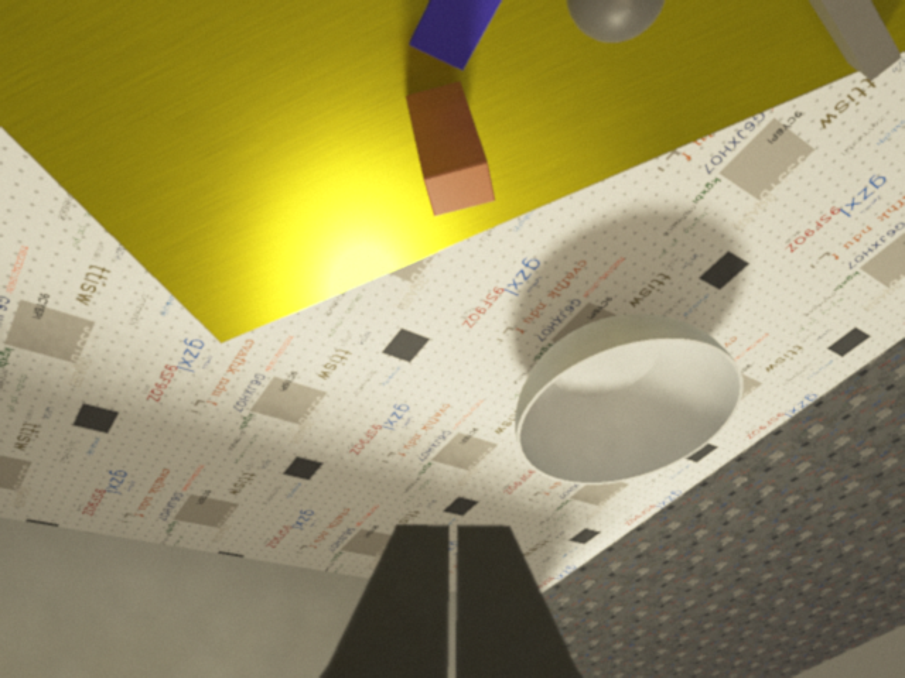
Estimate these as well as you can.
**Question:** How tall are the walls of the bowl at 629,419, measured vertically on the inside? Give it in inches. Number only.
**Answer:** 2.1

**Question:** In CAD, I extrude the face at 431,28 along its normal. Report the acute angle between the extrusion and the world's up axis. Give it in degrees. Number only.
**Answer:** 0

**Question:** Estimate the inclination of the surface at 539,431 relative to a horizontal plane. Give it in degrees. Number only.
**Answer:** 57

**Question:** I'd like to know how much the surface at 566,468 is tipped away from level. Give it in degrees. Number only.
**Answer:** 80

